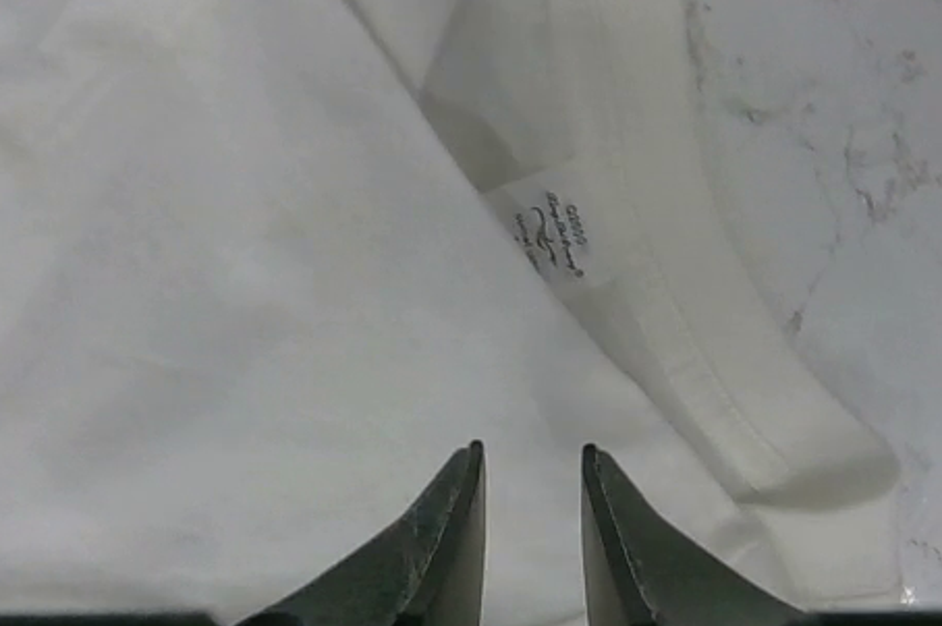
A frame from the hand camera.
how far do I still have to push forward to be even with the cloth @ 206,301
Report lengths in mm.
Roughly 55 millimeters.

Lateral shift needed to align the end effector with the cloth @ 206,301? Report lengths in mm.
About 78 millimeters to the left.

